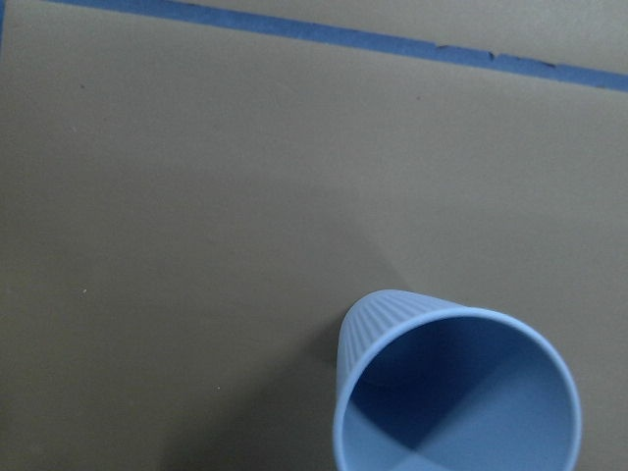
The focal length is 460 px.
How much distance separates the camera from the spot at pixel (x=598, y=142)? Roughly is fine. Approximately 258 millimetres
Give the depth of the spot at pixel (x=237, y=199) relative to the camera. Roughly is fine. Approximately 249 millimetres
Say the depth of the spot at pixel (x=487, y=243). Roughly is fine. Approximately 257 millimetres
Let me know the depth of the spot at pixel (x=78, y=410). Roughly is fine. Approximately 249 millimetres
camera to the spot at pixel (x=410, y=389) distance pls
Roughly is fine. Approximately 249 millimetres
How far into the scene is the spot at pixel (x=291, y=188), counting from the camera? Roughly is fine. Approximately 250 millimetres
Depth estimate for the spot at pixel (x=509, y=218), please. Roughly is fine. Approximately 257 millimetres
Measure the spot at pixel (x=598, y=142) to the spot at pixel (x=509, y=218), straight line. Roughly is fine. Approximately 67 millimetres
